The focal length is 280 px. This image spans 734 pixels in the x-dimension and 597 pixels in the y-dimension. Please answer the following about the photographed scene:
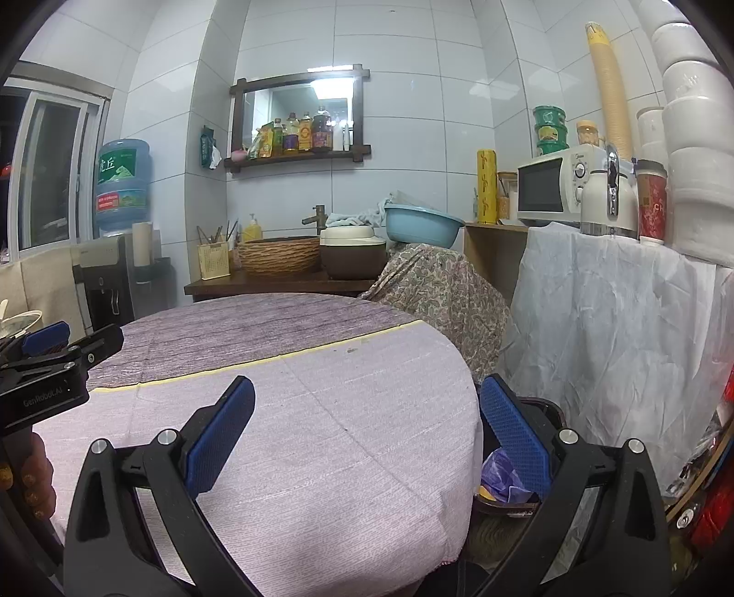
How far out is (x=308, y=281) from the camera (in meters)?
1.02

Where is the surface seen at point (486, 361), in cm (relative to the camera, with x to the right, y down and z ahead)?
(49.2, 26.6, 108.3)

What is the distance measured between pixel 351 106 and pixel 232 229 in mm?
899

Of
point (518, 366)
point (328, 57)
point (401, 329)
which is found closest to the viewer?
point (401, 329)

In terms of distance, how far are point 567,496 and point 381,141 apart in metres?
1.53

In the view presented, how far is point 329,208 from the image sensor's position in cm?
139.7

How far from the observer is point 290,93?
4.009ft

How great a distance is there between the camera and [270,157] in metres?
1.24

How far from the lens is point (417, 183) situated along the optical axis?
1.37 m

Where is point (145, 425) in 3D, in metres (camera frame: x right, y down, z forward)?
(-0.274, 0.158, 0.239)

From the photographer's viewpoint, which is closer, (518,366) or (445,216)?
(518,366)

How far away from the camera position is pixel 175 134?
88.1 cm

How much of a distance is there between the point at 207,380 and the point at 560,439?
16.78 inches

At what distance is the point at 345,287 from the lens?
101.3 cm

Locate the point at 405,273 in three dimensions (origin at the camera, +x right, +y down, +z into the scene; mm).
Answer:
(133, -86, 1004)

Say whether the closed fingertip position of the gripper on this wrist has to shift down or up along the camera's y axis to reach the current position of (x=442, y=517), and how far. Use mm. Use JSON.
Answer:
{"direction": "down", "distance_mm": 145}

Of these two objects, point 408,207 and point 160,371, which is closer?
point 160,371

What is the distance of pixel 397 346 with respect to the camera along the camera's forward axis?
1.594 ft

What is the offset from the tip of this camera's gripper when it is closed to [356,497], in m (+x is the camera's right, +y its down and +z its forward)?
(-0.012, 0.133, 0.067)

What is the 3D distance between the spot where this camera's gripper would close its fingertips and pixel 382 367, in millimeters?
298

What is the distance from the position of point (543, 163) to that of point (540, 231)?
0.969 ft

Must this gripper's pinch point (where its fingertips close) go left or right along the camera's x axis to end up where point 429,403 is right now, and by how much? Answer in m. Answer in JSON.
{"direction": "right", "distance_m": 0.075}

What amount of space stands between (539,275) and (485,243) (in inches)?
29.65

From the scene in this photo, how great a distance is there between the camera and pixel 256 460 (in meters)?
0.23

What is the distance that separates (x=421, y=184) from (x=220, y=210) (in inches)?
42.02

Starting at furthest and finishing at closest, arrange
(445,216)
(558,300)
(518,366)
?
(445,216) > (518,366) > (558,300)
